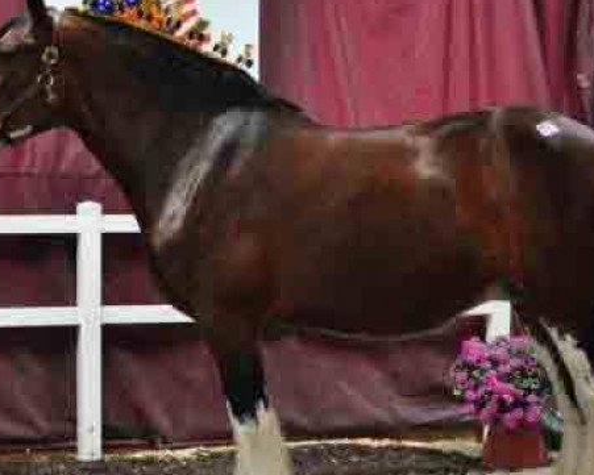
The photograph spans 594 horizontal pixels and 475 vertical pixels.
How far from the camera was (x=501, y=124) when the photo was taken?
4695 millimetres

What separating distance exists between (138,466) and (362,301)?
6.39 feet

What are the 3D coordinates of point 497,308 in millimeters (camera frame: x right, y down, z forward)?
(973, 346, 6798)

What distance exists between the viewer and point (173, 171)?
467cm

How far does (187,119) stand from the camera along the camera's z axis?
472 cm

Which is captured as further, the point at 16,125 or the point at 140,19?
the point at 140,19

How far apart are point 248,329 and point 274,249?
274 mm

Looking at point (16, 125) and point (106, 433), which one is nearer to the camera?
point (16, 125)

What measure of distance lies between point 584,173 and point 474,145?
37 cm

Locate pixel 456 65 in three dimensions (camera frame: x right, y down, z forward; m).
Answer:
(0.79, -0.86, 6.97)

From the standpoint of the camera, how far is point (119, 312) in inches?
245

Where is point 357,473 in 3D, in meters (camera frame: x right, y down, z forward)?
(0.26, 1.02, 6.05)

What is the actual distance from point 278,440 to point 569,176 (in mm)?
1287

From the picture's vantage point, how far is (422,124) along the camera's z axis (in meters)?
4.79

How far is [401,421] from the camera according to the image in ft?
22.4

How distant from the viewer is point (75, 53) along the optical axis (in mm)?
4671

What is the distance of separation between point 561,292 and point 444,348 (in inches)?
93.7

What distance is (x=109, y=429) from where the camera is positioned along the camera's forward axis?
253 inches

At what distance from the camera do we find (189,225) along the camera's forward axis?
456 cm

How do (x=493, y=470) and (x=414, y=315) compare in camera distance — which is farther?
(x=493, y=470)

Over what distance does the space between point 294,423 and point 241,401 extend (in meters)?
2.22
